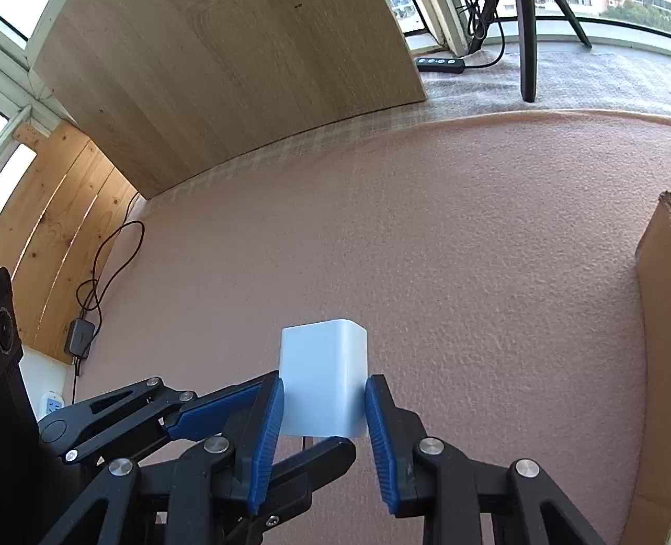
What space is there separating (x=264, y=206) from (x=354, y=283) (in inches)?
6.27

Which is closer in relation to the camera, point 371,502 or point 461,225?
point 371,502

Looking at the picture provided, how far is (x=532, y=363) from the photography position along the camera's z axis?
15.6 cm

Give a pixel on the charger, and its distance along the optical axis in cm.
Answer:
(324, 378), 10.2 cm

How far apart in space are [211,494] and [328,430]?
0.159 feet

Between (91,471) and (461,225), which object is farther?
(461,225)

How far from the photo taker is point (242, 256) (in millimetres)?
319

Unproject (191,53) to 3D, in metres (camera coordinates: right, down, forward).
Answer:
(-0.173, -0.279, 0.304)

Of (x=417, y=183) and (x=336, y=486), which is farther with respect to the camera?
(x=417, y=183)

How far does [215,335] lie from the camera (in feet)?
0.938

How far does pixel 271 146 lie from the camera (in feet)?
1.329

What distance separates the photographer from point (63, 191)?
466 mm

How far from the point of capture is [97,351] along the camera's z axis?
1.336ft

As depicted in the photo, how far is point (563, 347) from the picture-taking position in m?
0.151

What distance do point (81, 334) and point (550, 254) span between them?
634mm

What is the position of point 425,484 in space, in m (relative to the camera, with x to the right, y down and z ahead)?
(0.022, 0.048, 0.061)

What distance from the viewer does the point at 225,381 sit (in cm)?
25.4

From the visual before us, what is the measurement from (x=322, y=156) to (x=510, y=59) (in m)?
0.265
